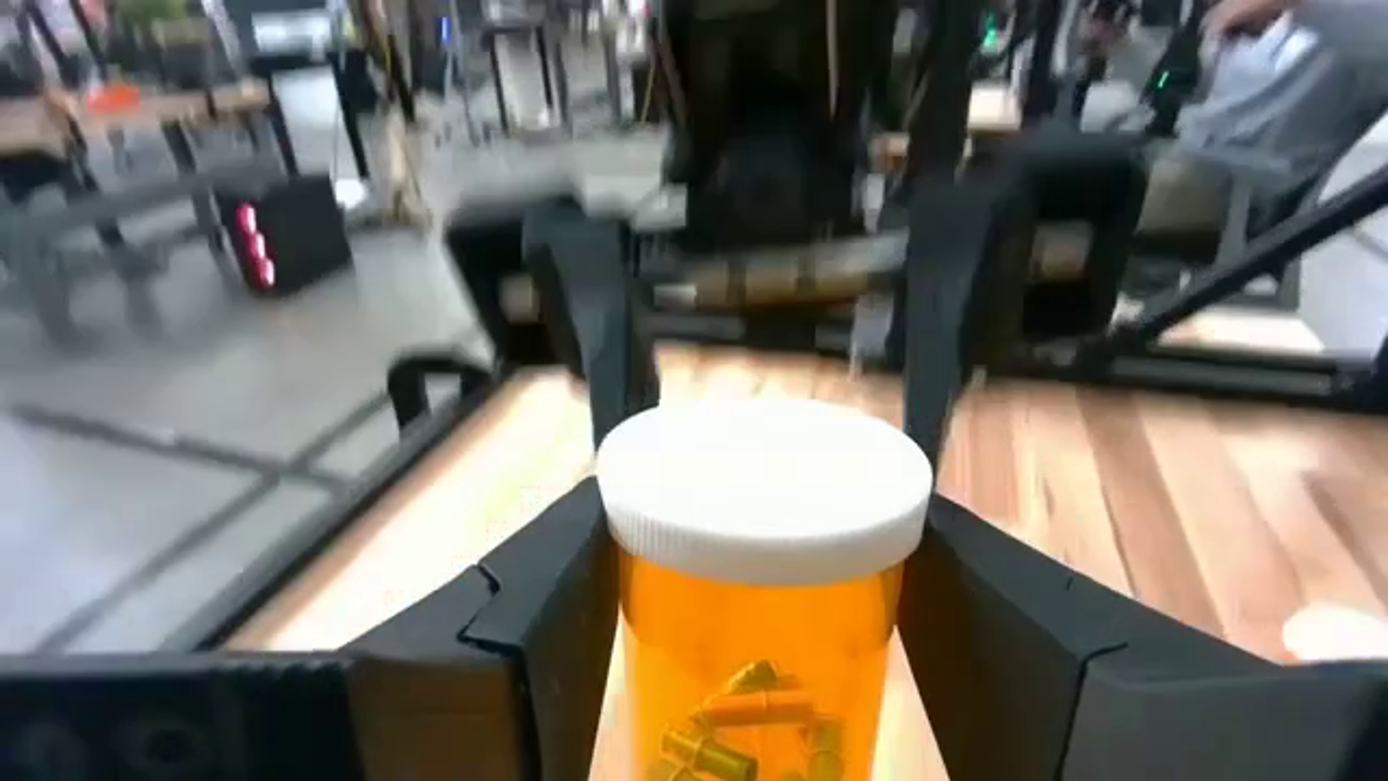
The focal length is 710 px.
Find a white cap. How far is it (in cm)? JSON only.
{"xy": [764, 489], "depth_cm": 9.0}
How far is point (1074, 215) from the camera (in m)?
0.17
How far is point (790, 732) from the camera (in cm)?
9.1
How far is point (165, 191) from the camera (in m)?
3.23
